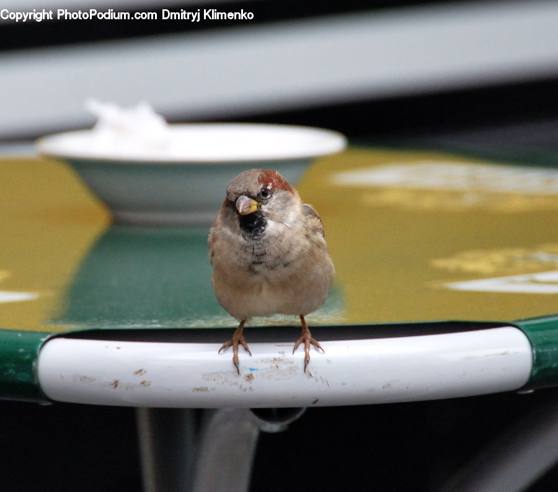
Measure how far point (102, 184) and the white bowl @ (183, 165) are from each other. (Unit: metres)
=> Approximately 0.061 m.
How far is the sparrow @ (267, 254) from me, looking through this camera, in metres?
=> It's 0.664 m away.
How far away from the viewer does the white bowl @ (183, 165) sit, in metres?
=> Estimated at 0.879 m.
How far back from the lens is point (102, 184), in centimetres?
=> I'd estimate 89.9 cm.
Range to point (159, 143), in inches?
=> Around 37.3 in.
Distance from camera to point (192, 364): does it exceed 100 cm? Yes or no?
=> No
